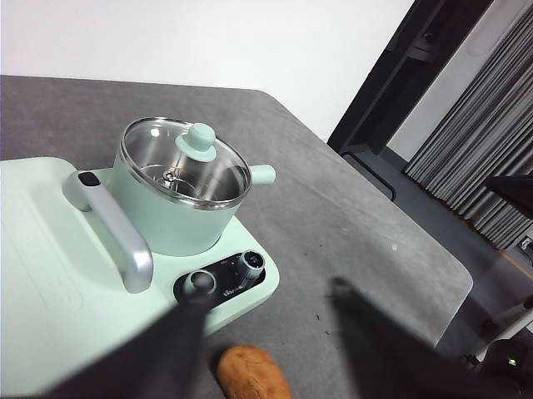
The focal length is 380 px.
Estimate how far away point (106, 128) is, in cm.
65.4
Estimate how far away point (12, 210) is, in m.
0.353
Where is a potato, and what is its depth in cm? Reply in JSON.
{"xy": [252, 374], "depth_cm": 39.4}
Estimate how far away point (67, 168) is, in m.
0.428
